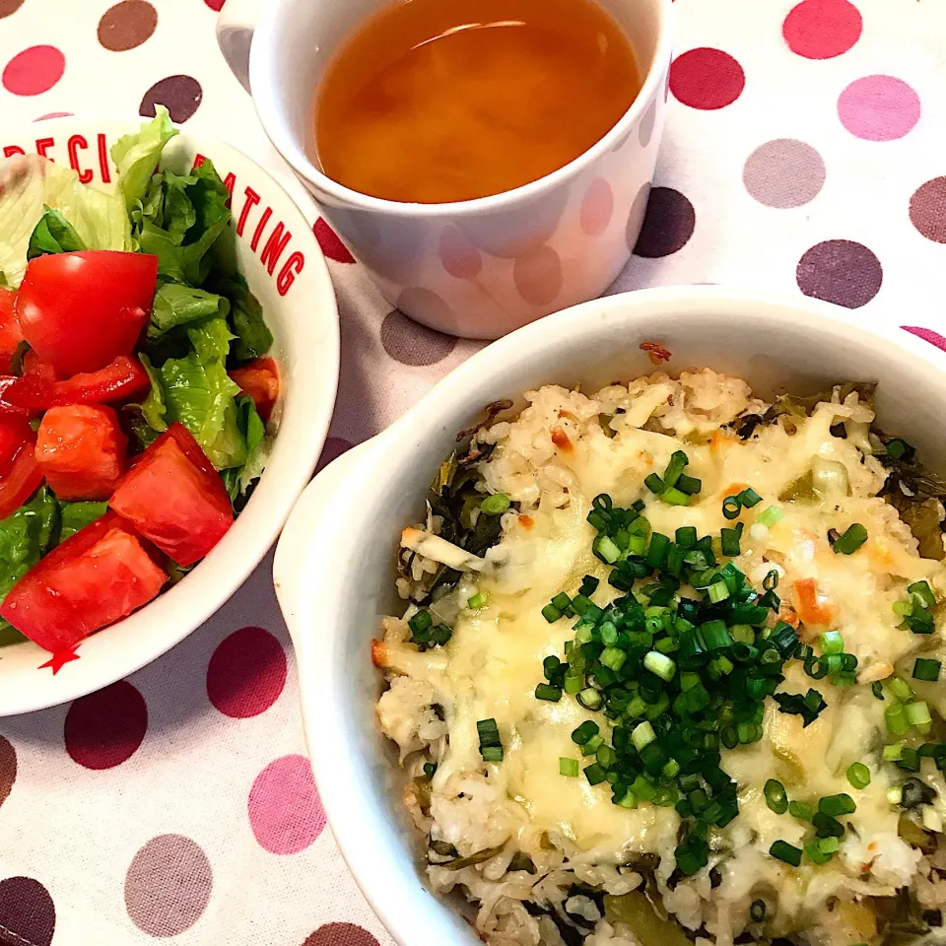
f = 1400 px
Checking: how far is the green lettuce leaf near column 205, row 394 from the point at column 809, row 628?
Roughly 0.164 meters in a straight line.
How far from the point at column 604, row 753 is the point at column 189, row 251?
Close to 0.173 meters.
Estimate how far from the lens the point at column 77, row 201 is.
I'd estimate 0.377 meters.
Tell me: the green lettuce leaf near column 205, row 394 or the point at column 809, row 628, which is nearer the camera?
I'd say the point at column 809, row 628.
